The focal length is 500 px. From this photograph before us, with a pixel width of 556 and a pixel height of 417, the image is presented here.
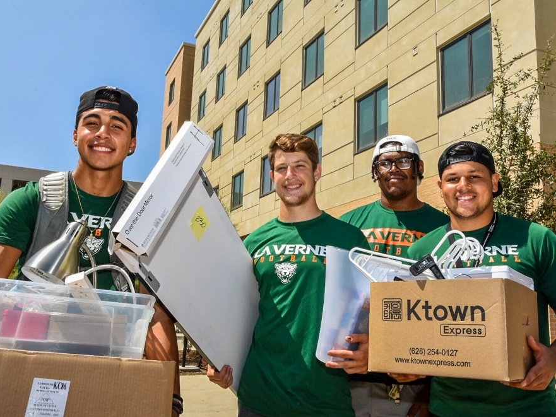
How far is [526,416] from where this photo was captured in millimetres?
2163

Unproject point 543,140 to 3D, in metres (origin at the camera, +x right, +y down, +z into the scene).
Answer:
(4.41, -1.13, 8.13)

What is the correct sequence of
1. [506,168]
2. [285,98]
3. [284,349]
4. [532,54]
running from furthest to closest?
[285,98], [532,54], [506,168], [284,349]

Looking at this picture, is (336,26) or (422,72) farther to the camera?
(336,26)

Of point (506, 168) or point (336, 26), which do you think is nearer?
point (506, 168)

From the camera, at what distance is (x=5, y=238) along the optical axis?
7.16 ft

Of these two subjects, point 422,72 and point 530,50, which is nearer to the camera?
point 530,50

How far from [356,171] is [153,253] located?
1078cm

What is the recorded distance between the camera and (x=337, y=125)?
531 inches

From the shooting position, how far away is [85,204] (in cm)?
250

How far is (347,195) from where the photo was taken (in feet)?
41.5

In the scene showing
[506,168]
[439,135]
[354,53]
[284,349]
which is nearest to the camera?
[284,349]

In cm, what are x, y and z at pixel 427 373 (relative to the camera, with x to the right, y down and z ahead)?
(58, 64, 190)

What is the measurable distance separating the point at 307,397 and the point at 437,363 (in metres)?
0.80

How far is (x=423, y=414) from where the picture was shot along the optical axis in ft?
9.25

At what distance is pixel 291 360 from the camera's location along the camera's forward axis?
2507mm

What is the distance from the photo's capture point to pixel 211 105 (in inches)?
929

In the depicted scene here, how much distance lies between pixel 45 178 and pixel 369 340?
1721 millimetres

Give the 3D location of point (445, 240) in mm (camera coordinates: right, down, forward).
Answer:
(896, 172, 2628)

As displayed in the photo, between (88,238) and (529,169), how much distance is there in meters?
5.08

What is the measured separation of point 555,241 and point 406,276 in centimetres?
85

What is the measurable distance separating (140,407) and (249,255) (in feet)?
4.41

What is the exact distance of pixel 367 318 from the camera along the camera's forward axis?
230 centimetres
